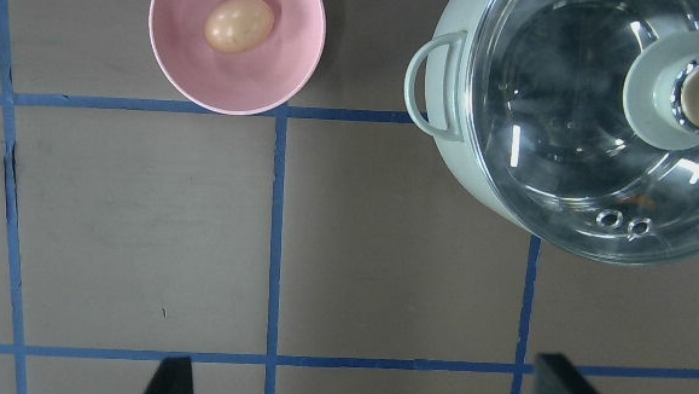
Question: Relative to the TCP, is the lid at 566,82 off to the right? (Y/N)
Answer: Y

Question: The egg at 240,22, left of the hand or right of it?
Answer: From what I can see, left.

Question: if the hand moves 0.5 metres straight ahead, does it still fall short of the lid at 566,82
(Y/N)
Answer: N

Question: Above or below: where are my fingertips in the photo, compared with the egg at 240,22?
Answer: The fingertips appear below the egg at 240,22 in the photo.

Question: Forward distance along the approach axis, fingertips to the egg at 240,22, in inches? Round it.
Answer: That'd be 12 inches.

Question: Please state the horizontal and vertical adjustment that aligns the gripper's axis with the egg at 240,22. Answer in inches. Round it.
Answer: It's 3 inches left and 6 inches up.

